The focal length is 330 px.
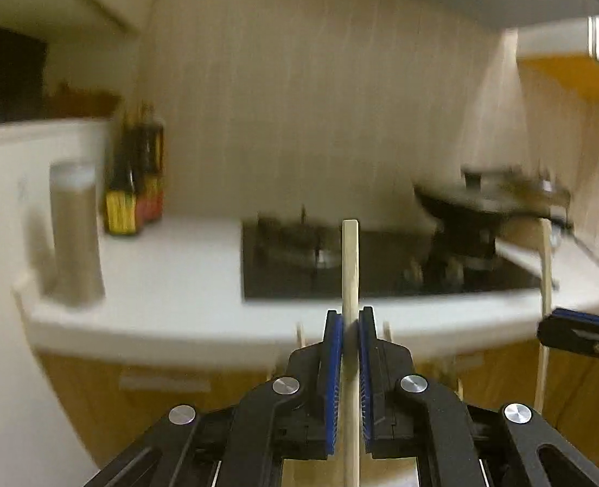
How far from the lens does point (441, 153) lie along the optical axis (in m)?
0.977

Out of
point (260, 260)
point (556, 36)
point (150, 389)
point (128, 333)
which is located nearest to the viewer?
point (128, 333)

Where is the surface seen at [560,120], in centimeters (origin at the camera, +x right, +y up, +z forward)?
(106.2, 51.9, 100.0)

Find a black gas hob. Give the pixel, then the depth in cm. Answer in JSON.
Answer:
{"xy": [378, 264], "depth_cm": 67.3}

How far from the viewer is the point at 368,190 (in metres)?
0.982

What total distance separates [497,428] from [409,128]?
1004mm

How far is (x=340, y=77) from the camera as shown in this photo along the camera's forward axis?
85.5 cm

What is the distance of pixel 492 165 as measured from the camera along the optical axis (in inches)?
40.12

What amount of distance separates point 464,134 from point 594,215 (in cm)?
75.8

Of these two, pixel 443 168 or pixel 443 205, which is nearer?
pixel 443 205

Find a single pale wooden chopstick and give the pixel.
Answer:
[350, 270]

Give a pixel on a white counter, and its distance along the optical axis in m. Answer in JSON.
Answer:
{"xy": [178, 280], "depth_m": 0.524}

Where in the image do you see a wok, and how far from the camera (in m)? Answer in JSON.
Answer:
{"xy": [476, 204], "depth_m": 0.641}

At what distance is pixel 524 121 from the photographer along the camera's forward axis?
0.979 m

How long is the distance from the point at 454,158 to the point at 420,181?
158mm

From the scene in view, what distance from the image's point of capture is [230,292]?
509 millimetres

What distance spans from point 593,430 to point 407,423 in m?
1.170

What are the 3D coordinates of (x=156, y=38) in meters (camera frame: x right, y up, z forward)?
(-0.419, 0.550, 0.733)

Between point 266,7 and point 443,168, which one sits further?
point 443,168

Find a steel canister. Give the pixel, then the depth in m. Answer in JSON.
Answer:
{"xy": [75, 237], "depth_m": 0.365}

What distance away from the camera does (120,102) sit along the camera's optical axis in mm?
747

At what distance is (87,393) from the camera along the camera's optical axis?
0.408 meters
